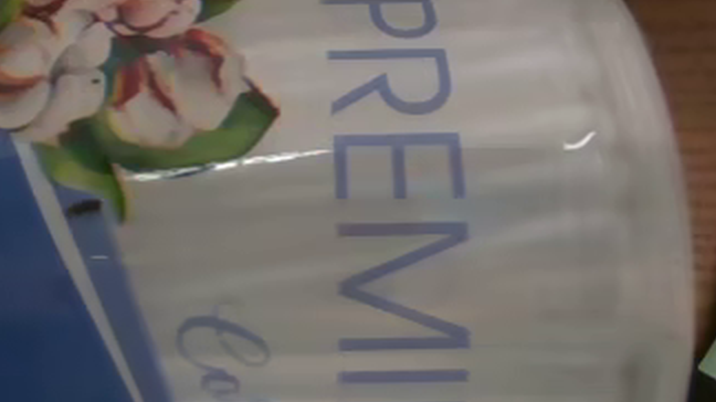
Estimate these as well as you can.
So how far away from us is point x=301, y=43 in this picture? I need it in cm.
6.8
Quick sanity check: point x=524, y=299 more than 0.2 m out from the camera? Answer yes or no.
No.
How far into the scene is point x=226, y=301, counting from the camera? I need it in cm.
6.3
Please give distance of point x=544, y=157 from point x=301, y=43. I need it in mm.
25
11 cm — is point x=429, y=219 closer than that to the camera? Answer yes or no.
Yes.
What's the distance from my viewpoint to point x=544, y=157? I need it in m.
0.068
